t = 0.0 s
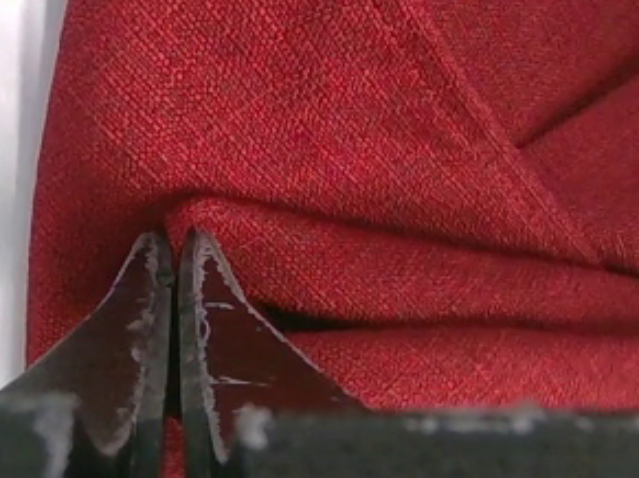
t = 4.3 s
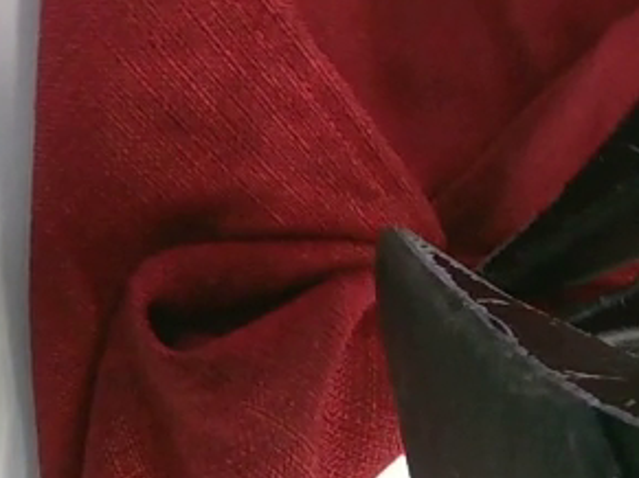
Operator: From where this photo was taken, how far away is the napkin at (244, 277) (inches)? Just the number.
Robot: 6
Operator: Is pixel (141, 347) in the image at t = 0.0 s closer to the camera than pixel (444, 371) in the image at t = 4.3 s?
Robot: Yes
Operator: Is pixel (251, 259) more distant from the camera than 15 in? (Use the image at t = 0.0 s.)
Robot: No
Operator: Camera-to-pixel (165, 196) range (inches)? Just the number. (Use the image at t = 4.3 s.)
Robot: 6
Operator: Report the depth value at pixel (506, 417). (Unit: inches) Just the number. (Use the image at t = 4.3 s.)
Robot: 4
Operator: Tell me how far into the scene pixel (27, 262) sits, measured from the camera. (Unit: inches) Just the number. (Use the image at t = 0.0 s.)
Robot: 5
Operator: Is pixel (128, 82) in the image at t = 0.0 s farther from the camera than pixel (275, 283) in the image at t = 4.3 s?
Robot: No
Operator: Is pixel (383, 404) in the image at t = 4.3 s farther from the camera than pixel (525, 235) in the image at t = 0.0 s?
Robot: No
